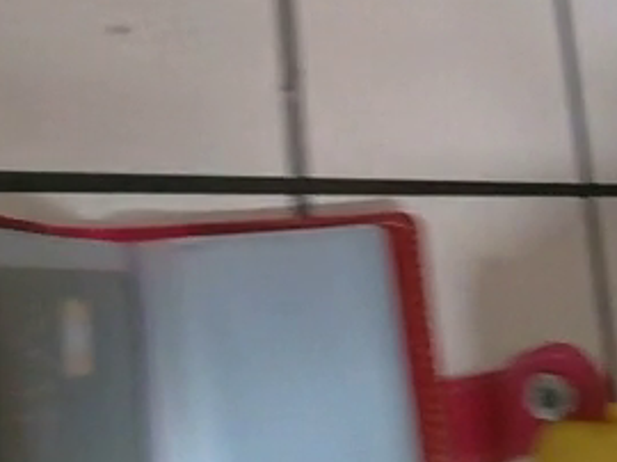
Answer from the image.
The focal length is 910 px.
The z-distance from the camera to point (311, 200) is 0.203 m.
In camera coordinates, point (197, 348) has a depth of 0.177 m.
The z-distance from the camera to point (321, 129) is 0.206 m.
